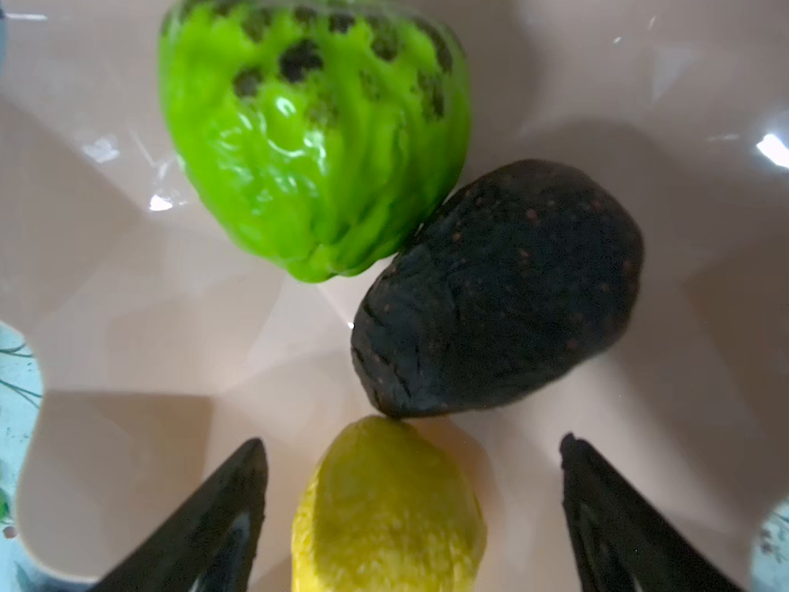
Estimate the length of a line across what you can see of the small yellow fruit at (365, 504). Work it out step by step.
Actual span ≈ 4.8 cm
Edges: (299, 504), (478, 504)
Apparent span = 478 − 299 = 179 px
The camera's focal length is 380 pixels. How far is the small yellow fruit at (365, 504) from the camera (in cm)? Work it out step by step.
Depth = focal length × actual span ÷ apparent span = 380 × 4.8 ÷ 179 = 10.2 cm
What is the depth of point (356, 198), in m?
0.07
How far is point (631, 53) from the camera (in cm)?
9.5
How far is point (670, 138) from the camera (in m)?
0.10
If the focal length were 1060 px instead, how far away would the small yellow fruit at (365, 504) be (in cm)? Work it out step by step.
Depth = focal length × actual span ÷ apparent span = 1060 × 4.8 ÷ 179 = 28.4 cm
